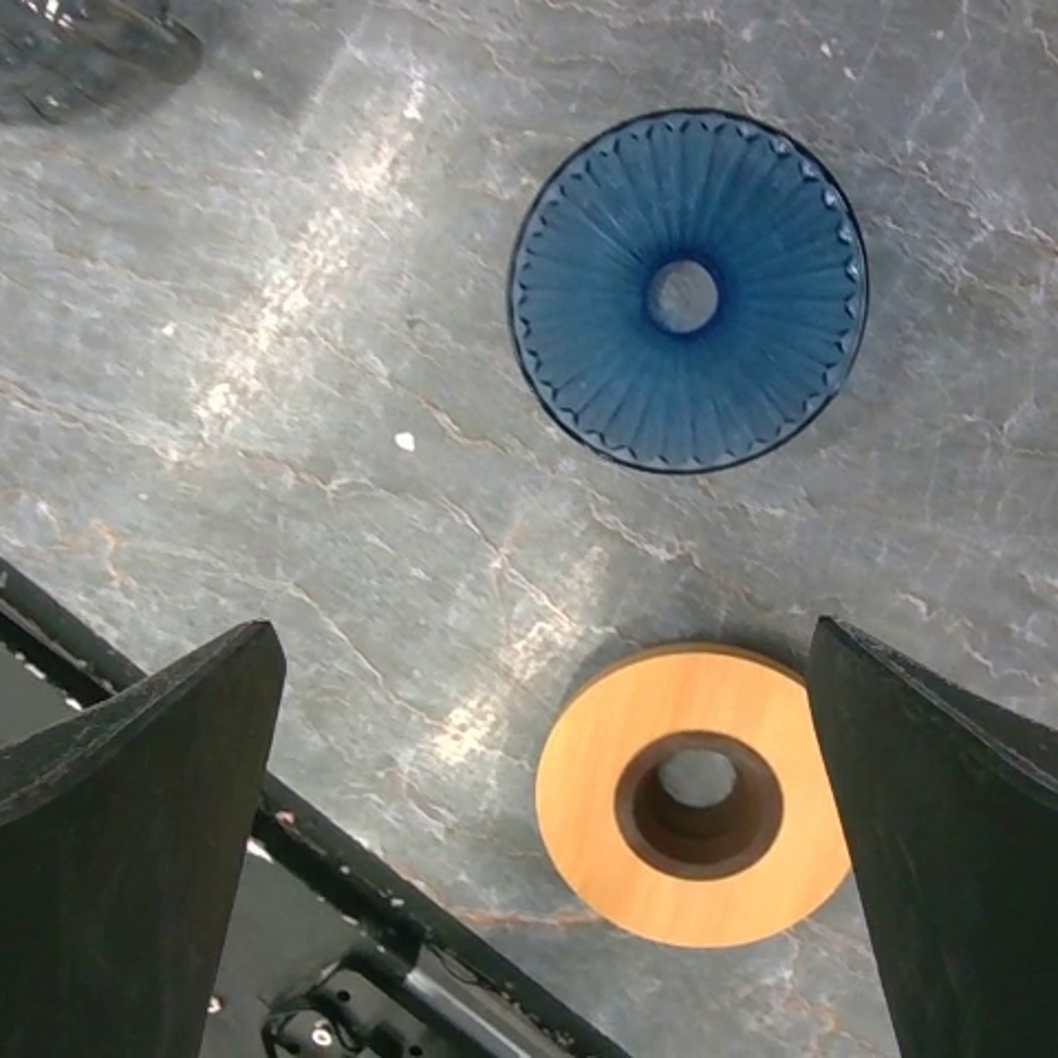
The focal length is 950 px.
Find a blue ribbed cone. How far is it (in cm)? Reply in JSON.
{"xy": [691, 274], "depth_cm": 32.3}
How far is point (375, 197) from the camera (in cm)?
33.3
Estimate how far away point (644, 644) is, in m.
0.36
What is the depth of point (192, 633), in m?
0.39
